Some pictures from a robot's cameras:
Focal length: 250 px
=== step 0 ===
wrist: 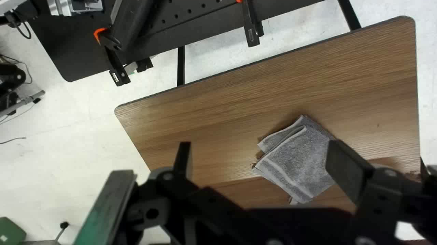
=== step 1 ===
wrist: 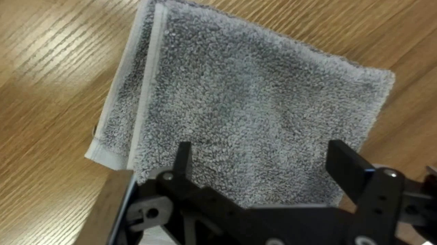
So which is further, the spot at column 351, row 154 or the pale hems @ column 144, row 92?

The pale hems @ column 144, row 92

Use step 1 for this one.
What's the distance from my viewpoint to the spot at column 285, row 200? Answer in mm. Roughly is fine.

Approx. 203mm

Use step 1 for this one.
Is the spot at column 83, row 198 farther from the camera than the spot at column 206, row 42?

Yes

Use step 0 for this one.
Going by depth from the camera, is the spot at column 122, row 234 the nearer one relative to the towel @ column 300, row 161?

Yes

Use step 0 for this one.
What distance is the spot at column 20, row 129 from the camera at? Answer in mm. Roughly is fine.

Approx. 1815mm

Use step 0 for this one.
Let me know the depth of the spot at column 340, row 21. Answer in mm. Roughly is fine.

Approx. 1057mm

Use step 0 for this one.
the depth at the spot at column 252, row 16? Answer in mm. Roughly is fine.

Approx. 423mm

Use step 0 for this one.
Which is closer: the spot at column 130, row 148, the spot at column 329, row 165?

The spot at column 329, row 165

